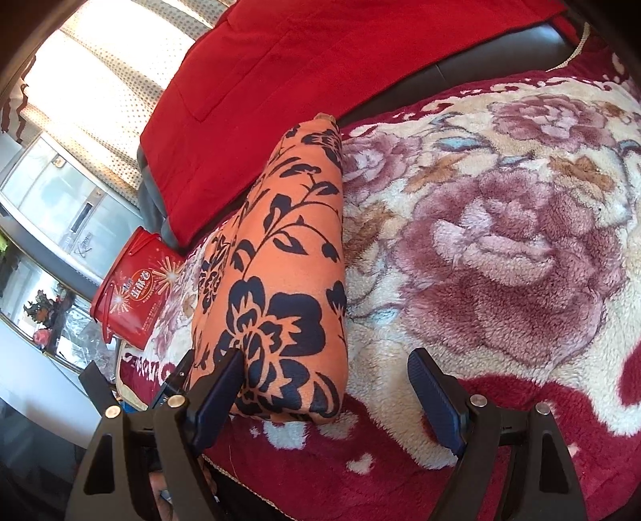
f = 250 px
I want to know how far the point at (x=504, y=233) is from the camera.
(1) 5.5 cm
(2) 10.8 cm
-> 2
So how far away from us is the point at (x=380, y=228) in this picture?
(1) 17.4 cm
(2) 11.0 cm
-> 1
The point at (x=404, y=108) from the point at (x=181, y=340), distance?
(1) 108.1 cm
(2) 517.5 cm
(3) 236.5 cm
(4) 49.4 cm
-> 4
